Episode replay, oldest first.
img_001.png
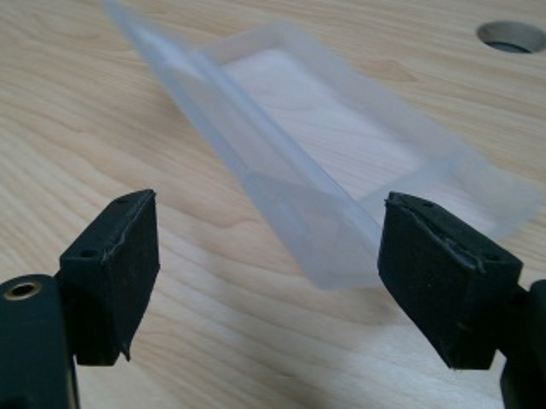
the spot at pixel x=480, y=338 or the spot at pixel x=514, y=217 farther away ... the spot at pixel x=514, y=217
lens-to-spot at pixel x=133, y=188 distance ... 204 millimeters
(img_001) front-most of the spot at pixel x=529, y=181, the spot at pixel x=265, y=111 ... the spot at pixel x=529, y=181
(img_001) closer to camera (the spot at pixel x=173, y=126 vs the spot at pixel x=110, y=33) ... the spot at pixel x=173, y=126
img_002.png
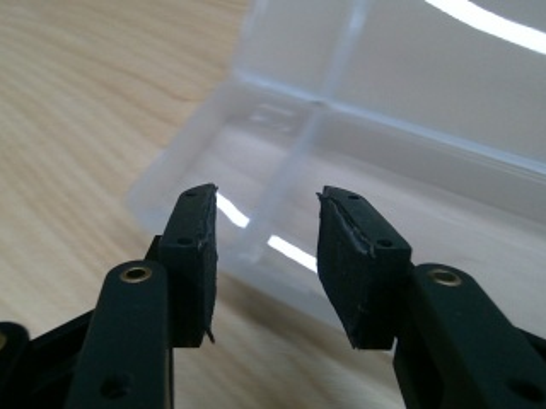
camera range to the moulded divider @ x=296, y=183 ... 150 millimeters
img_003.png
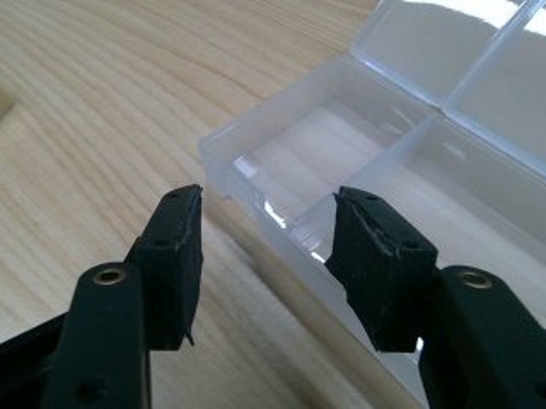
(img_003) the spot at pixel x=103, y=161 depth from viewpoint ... 139 millimeters
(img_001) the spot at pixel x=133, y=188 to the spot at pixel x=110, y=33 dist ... 193 millimeters
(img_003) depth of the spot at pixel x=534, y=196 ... 138 millimeters
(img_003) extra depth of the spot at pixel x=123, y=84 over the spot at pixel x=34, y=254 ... 45 millimeters
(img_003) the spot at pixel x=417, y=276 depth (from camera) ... 72 millimeters
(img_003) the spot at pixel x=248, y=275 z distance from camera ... 118 millimeters
